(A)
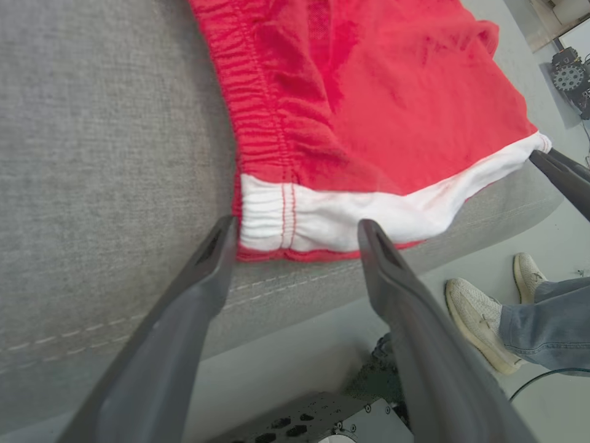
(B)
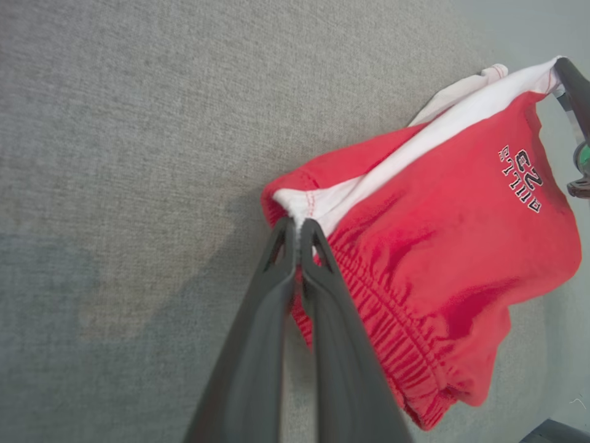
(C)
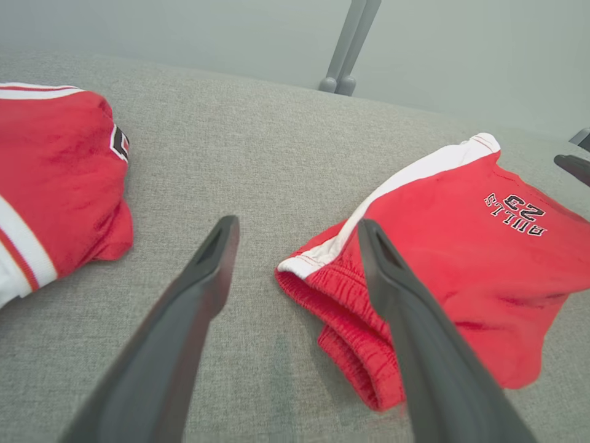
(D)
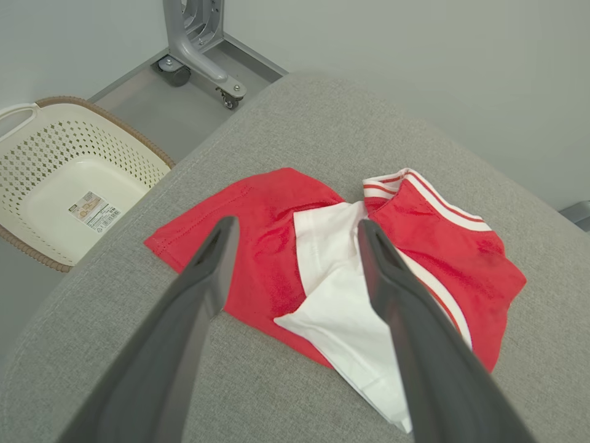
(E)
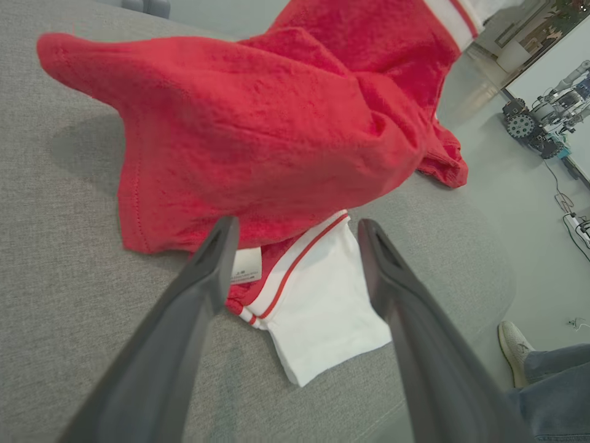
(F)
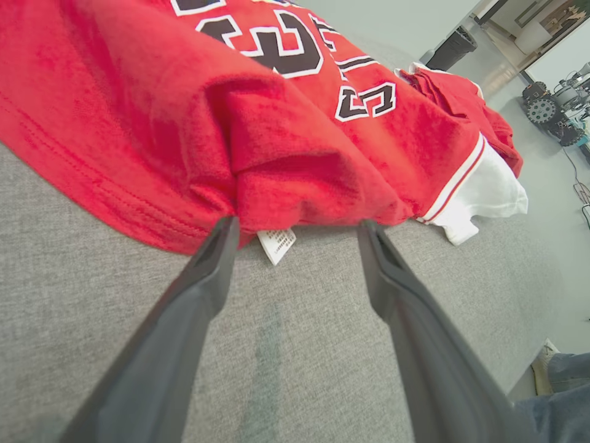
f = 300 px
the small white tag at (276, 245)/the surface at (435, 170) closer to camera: The small white tag at (276, 245).
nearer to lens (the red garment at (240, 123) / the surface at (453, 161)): The red garment at (240, 123).
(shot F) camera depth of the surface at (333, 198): 14.6 cm.
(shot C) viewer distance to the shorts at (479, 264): 21.8 cm.
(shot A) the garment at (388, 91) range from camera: 16.4 cm.
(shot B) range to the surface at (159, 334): 10.3 cm.
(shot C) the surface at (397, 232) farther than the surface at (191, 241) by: 3.5 cm.
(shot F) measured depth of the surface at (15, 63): 12.5 cm.
